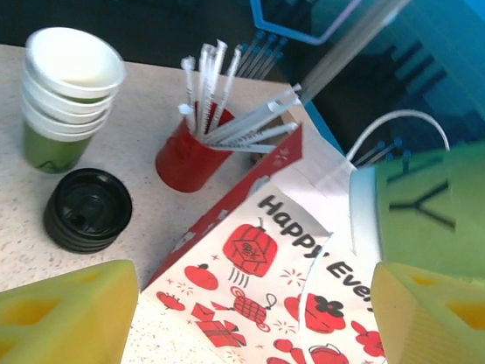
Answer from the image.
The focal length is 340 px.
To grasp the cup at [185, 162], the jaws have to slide left.
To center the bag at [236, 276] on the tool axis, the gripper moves 0.7 inches left and 7.1 inches down.
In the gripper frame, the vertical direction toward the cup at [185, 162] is down.
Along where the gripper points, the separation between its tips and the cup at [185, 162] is 14.0 inches.
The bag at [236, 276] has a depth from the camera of 12.8 inches.
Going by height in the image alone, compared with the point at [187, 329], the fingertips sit higher.
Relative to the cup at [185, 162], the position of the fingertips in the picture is lower.
